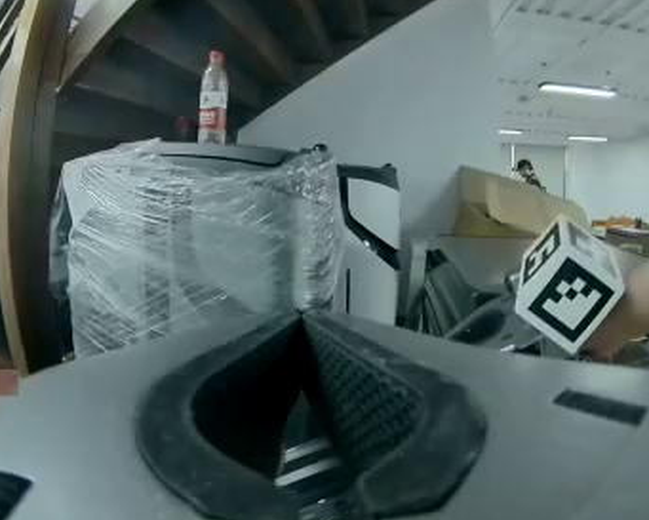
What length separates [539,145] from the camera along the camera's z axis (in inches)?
198.81

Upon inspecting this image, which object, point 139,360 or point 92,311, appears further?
point 92,311

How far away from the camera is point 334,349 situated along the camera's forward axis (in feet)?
0.325

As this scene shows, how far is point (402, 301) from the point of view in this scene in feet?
4.979

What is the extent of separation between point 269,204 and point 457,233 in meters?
1.346

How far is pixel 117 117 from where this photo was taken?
103.5 centimetres

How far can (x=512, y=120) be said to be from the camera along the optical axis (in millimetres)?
4416

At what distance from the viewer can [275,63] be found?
4.107 ft

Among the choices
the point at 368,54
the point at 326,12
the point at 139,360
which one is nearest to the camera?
the point at 139,360

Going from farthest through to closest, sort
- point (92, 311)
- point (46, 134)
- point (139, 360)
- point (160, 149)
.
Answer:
1. point (46, 134)
2. point (92, 311)
3. point (160, 149)
4. point (139, 360)

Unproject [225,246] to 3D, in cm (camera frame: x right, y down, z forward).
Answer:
(-17.9, -1.9, 50.9)

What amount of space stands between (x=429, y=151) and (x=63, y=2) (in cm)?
198.2

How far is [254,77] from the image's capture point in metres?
1.446

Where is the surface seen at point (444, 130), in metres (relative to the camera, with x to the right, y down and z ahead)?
(0.772, -0.767, 1.616)

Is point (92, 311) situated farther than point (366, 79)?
No

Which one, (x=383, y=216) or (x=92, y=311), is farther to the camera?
(x=383, y=216)

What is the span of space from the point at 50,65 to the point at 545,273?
1312 millimetres

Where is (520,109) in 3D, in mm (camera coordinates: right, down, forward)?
(3381, -2274, 3921)

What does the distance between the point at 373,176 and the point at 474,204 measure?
517 millimetres

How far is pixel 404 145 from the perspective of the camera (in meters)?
1.671

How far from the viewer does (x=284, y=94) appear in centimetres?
161.4

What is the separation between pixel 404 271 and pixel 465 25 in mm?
1594

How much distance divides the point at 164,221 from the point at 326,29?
1.554m
